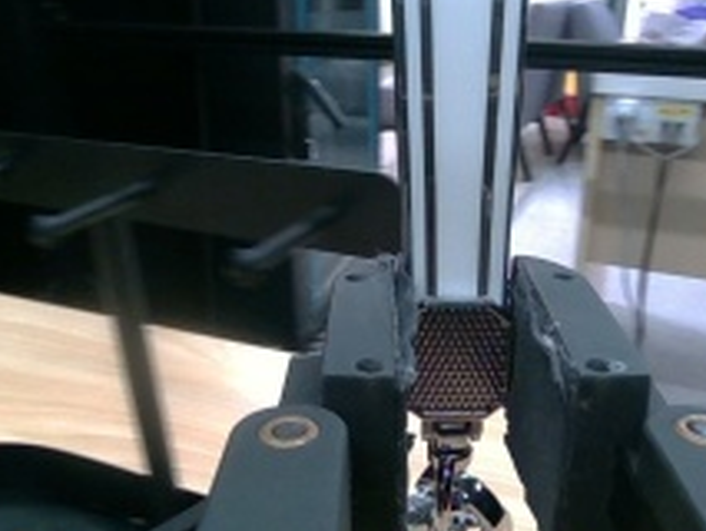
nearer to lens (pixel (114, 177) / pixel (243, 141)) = Pixel (114, 177).
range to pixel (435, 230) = 3.6 in.
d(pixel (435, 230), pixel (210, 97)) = 55.3 in.
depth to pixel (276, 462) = 2.6 in.
